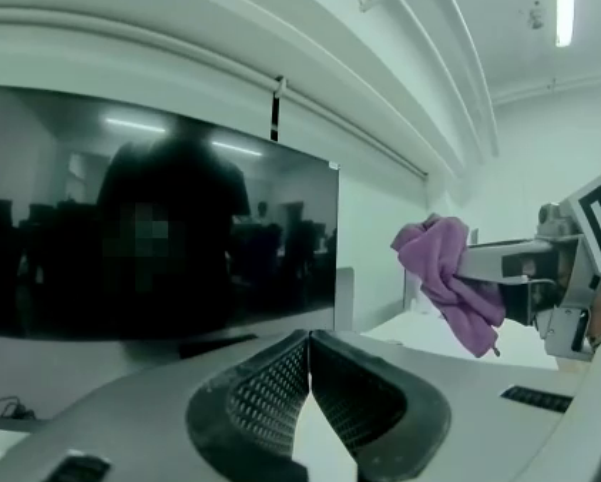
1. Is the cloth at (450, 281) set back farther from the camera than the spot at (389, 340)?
no
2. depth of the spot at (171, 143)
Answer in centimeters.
20.0 cm
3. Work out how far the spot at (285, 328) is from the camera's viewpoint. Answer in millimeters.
307 mm
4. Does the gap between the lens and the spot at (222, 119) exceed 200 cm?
no
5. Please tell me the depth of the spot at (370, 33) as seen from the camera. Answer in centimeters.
78.8 cm
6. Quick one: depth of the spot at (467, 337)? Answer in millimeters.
169 mm
